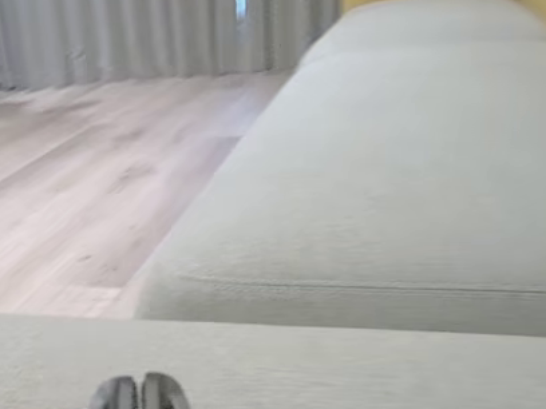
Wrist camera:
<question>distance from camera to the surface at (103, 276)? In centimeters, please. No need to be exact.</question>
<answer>Roughly 134 cm from the viewpoint.</answer>
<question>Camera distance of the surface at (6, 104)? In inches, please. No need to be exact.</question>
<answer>136 in, roughly.</answer>
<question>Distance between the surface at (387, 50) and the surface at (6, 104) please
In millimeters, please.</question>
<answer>About 2629 mm, straight-line.</answer>
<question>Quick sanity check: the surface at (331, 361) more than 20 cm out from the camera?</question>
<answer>yes</answer>
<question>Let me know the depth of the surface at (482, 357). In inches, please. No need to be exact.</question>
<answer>The camera is 14 in from the surface at (482, 357).</answer>
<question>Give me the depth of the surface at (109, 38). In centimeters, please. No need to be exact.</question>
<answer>Roughly 376 cm.</answer>
